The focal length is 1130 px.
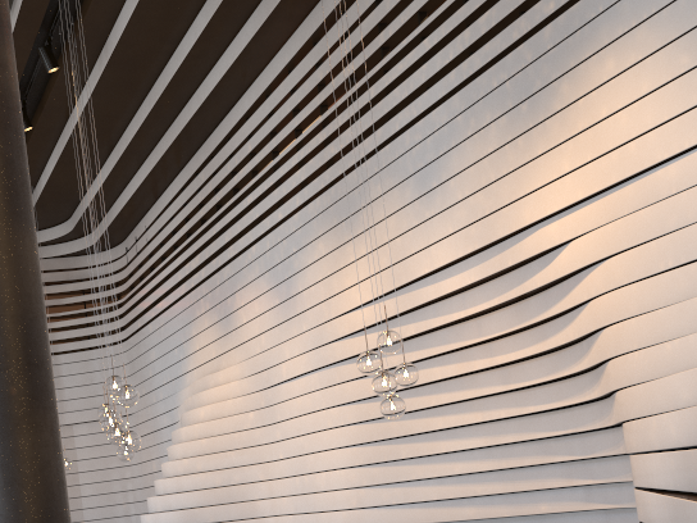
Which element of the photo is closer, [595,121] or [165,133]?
[595,121]

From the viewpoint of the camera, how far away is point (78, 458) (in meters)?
16.2

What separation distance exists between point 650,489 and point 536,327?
1815mm

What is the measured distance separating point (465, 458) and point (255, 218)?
12.1 ft

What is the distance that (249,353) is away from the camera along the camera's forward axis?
11489 millimetres

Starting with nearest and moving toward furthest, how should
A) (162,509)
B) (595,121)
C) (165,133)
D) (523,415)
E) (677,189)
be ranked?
(677,189)
(595,121)
(523,415)
(162,509)
(165,133)

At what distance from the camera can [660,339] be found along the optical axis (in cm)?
589

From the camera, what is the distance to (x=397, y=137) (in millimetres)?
8487

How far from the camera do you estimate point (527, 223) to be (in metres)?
7.03

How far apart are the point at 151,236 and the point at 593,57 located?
373 inches

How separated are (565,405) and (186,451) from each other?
559cm

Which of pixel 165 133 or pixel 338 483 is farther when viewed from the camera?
pixel 165 133

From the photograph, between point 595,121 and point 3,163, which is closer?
point 3,163

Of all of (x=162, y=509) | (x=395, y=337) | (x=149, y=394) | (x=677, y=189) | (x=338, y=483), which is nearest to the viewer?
(x=677, y=189)

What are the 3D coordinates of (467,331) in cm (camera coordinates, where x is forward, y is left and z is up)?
(810, -84, -50)

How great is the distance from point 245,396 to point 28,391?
7.36m

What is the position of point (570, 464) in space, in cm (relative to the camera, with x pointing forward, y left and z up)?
(786, -155, -141)

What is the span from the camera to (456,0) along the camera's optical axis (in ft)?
25.6

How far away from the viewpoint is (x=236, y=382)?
11649 mm

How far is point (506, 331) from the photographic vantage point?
7667mm

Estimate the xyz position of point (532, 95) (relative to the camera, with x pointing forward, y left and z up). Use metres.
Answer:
(7.01, -1.08, 0.95)

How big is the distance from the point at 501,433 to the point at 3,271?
4.81 metres

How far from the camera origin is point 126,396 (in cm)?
814
